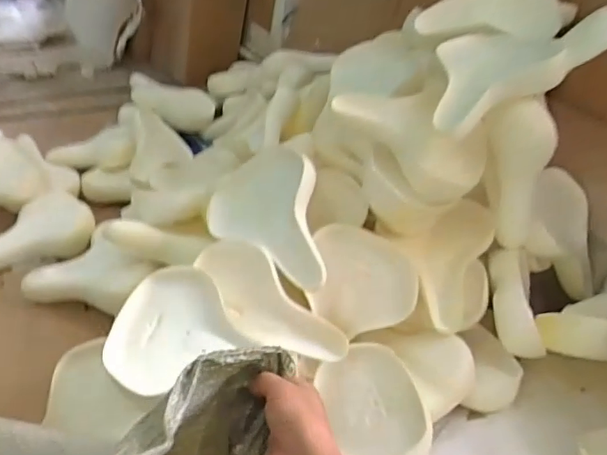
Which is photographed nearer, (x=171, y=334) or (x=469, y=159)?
(x=171, y=334)

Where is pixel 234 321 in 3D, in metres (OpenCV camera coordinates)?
(-0.100, 0.136, 0.773)

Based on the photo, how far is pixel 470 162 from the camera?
0.855 meters

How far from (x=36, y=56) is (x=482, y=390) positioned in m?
1.723

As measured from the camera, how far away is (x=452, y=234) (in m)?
0.888

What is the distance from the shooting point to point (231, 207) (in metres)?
0.833

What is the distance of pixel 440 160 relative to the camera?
0.852 m

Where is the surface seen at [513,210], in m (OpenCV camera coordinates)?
(0.334, -0.027, 0.907)

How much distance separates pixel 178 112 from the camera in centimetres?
150.6

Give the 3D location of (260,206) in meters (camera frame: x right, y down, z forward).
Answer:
(-0.065, -0.031, 0.813)

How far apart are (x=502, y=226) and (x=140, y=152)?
0.799 meters

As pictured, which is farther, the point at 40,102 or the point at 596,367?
the point at 40,102

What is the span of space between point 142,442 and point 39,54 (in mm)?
1823

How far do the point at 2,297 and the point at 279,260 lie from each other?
1.907ft

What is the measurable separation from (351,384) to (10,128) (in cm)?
124.1

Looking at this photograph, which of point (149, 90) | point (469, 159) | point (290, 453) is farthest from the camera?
point (149, 90)

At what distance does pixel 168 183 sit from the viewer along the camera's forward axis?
49.03 inches

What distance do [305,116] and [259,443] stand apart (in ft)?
2.552

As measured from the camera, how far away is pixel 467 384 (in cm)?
81.4

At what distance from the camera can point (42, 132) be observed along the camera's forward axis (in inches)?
58.67

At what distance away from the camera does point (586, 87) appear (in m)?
1.008

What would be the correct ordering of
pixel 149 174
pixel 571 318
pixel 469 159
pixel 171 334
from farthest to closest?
pixel 149 174 → pixel 571 318 → pixel 469 159 → pixel 171 334

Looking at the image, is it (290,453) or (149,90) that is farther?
(149,90)
